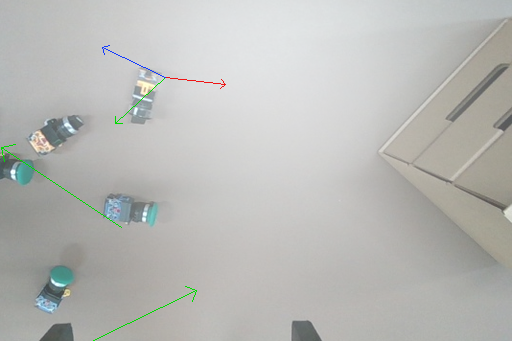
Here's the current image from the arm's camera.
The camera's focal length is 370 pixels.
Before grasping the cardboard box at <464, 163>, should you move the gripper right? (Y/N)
Y
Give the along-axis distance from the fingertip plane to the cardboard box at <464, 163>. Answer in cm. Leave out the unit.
24
